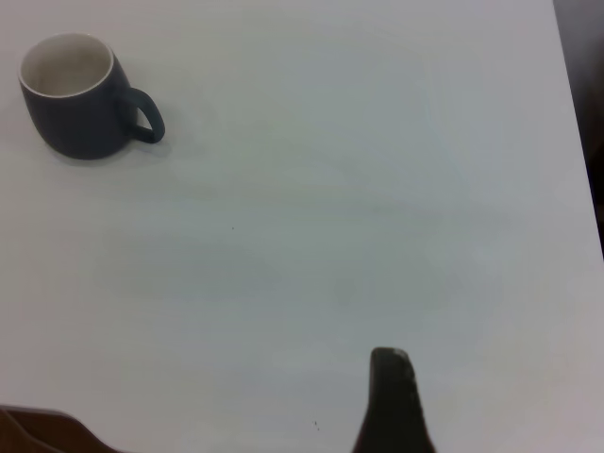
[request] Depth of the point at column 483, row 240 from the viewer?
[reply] That's 20.8 in.
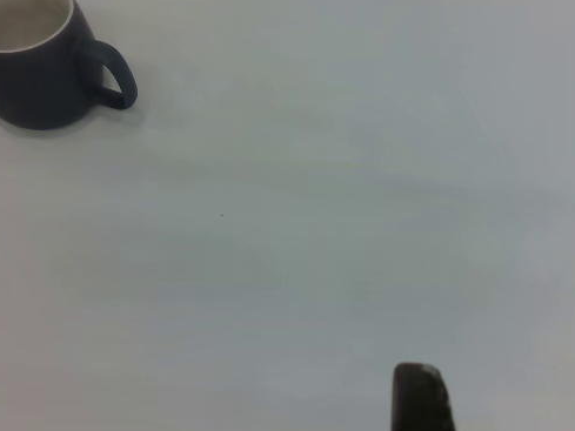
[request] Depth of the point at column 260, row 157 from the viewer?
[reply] That's 21.7 in.
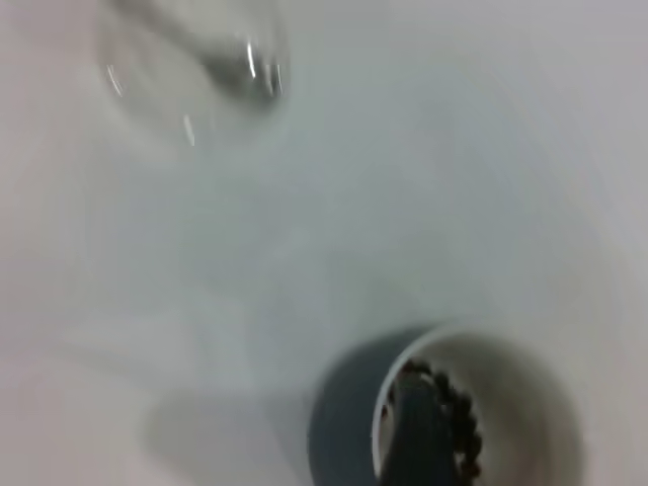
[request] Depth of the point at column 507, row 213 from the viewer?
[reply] That's 13.5 in.
